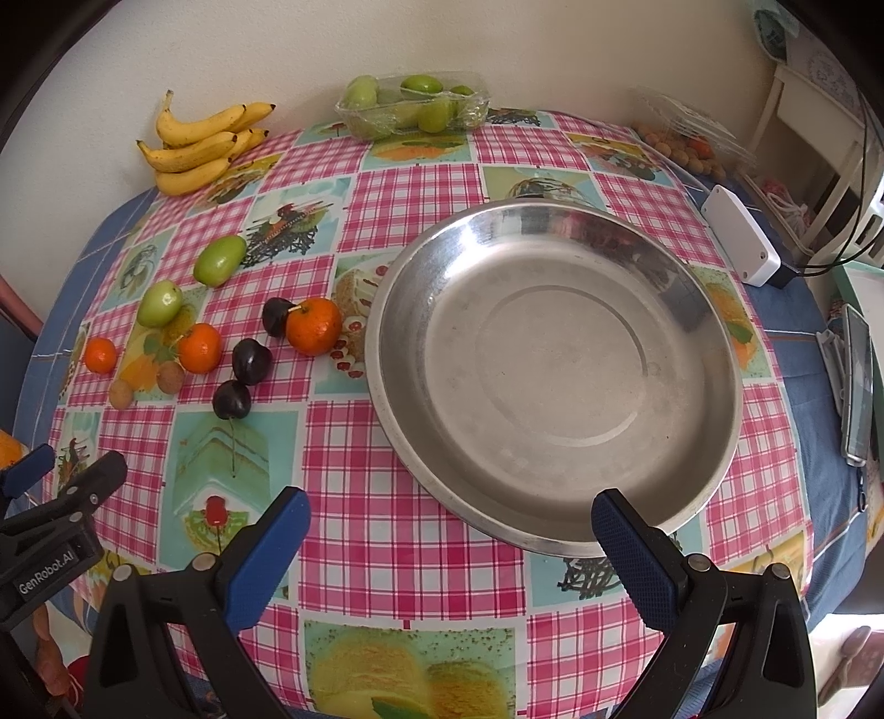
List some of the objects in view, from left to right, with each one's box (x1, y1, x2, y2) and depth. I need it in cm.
- green jujube fruit: [193, 235, 247, 288]; 22.3 cm
- yellow banana: [243, 128, 269, 153]; 34.6 cm
- clear plastic fruit container: [335, 71, 490, 142]; 27.5 cm
- green jujube fruit: [347, 106, 396, 141]; 29.4 cm
- round metal basin: [366, 199, 742, 557]; 20.4 cm
- green jujube fruit: [392, 102, 423, 130]; 29.3 cm
- green jujube fruit: [417, 97, 455, 133]; 29.9 cm

